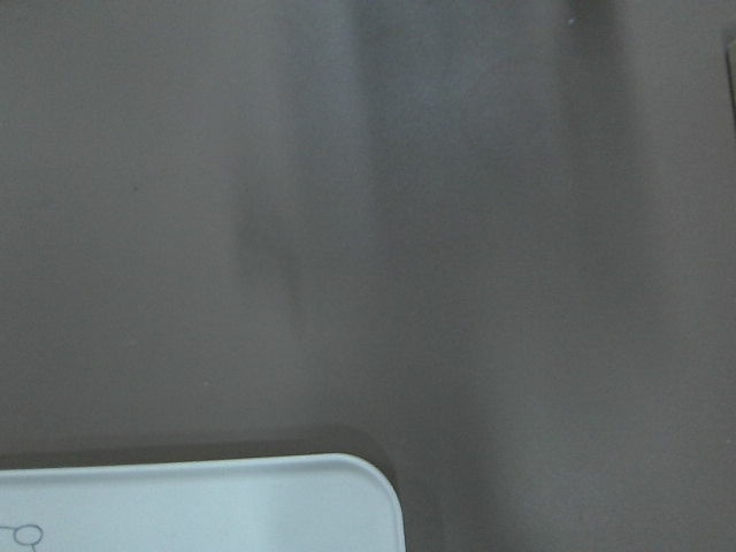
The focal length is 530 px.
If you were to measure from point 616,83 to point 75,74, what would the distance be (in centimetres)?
32.2

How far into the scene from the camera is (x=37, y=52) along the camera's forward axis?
1.110 ft

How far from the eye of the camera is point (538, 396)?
27.9 centimetres

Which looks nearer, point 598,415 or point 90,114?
point 598,415

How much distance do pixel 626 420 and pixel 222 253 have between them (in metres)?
0.238

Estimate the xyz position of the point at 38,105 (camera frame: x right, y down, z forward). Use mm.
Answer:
(-210, -107, 336)

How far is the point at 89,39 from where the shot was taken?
333mm

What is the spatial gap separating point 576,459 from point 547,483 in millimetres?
19

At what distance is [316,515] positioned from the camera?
29.0cm

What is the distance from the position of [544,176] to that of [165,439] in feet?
0.857

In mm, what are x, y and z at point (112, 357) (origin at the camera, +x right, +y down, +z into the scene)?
(-154, 50, 318)

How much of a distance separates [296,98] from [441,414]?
0.647 ft

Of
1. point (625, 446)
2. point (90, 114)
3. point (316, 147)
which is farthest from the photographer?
point (90, 114)

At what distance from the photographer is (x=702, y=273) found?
0.892 ft

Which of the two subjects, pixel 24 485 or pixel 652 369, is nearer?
pixel 652 369

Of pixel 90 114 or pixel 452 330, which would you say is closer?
pixel 452 330

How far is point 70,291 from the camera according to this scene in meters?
0.324

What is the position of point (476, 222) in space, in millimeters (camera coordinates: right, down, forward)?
(58, -28, 290)

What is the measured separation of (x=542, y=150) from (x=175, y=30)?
230 mm

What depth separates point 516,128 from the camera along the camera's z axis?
0.954 ft

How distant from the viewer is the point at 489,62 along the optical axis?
0.969 ft

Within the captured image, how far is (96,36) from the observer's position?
0.333 meters

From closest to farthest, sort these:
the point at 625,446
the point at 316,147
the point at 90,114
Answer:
the point at 625,446 < the point at 316,147 < the point at 90,114
